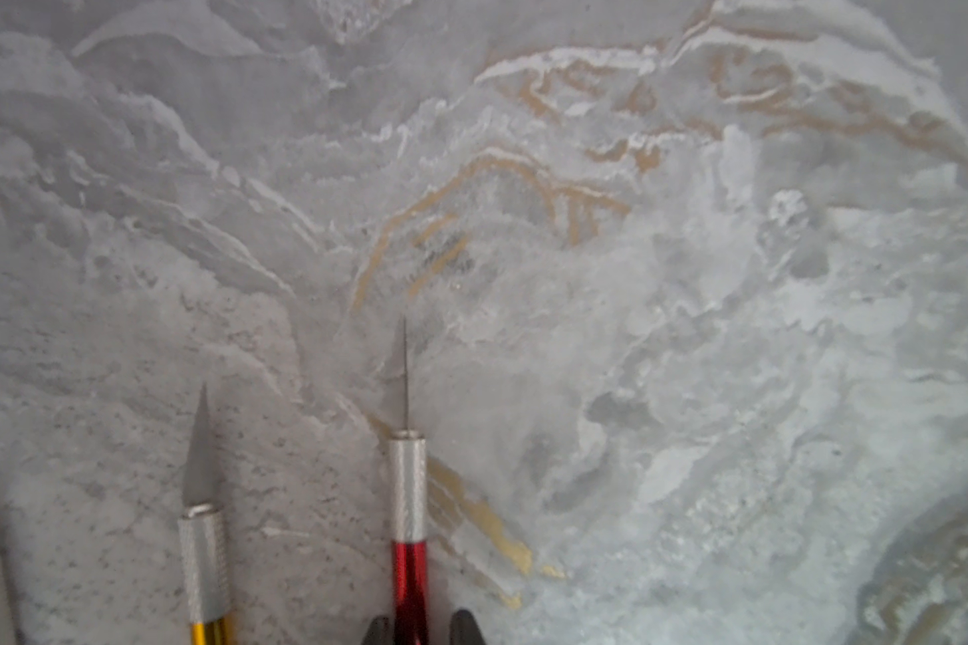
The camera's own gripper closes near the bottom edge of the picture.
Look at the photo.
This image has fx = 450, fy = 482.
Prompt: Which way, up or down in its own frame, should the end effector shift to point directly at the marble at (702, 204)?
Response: Shift up.

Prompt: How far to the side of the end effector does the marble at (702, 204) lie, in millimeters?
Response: My estimate is 64 mm right.

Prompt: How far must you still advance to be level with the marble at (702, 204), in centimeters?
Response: The marble at (702, 204): 4.5 cm.

